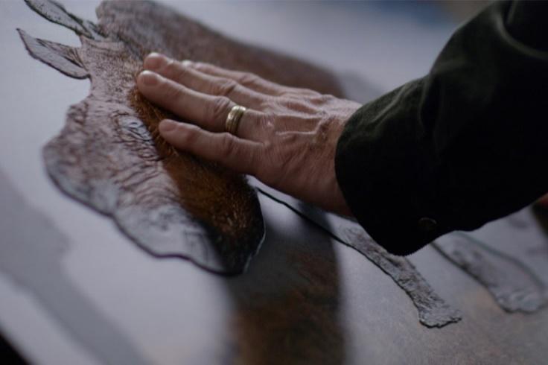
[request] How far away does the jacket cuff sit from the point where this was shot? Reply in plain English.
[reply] I'd estimate 61.7 cm.
